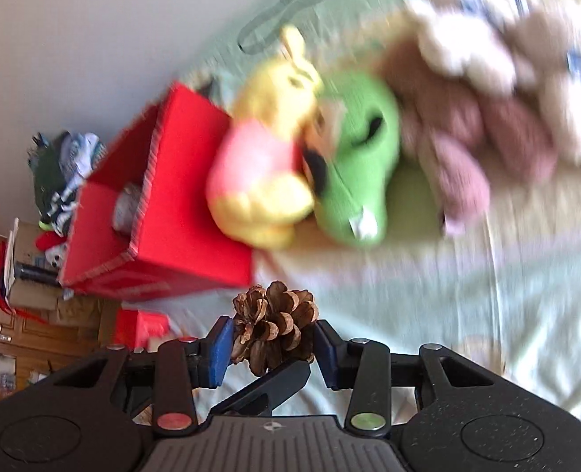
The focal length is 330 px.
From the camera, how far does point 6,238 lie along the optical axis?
1917mm

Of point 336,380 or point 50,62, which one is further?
point 50,62

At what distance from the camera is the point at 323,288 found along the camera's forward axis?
281mm

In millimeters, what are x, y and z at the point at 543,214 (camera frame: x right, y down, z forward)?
(176, -16, 180)

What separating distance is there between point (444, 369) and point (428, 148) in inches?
6.92

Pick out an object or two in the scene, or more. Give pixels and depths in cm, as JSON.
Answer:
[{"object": "open red box", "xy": [166, 222], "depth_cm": 27.2}, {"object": "green plush", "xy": [356, 156], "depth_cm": 22.3}, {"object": "sheet-covered bed", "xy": [493, 311], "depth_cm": 18.8}]

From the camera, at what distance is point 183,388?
0.065 meters

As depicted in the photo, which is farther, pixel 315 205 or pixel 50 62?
pixel 50 62

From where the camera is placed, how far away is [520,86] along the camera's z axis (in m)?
0.166

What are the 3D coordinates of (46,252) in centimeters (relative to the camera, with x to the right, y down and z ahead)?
(-92.3, 5.6, 100.8)

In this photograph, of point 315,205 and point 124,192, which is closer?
point 315,205

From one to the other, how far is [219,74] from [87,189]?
31.5 centimetres

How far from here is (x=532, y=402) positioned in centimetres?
5.3

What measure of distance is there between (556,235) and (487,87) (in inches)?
4.28

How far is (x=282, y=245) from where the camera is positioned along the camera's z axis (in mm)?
321

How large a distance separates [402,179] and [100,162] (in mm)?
426

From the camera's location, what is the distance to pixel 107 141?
38.75 inches

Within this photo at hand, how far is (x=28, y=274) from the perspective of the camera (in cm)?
90.4
